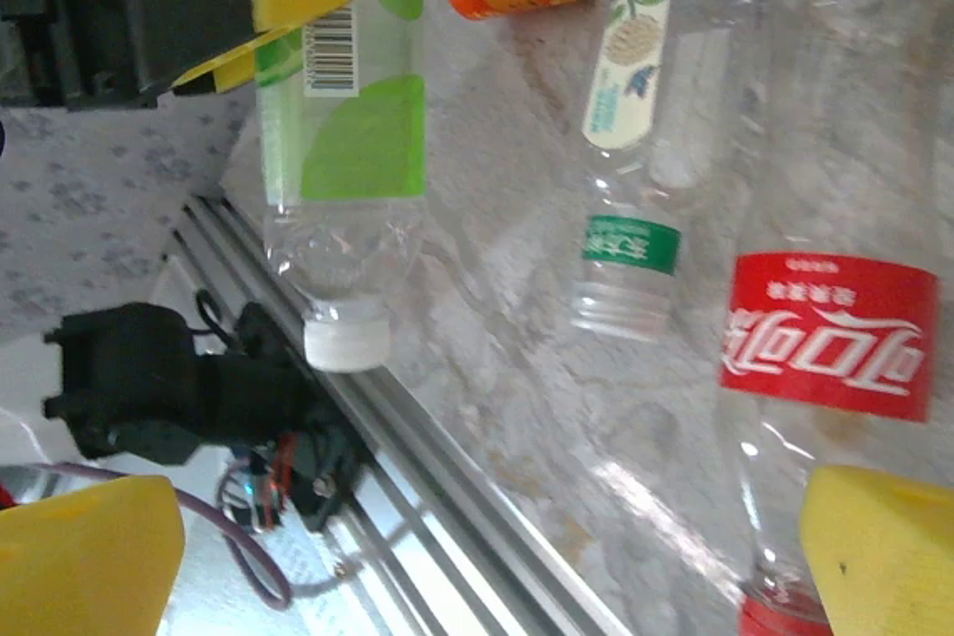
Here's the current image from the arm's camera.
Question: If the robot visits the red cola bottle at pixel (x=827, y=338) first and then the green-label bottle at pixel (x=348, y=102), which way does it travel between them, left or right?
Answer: Left

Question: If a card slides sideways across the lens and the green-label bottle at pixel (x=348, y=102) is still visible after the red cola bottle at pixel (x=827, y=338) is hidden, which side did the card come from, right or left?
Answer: Right

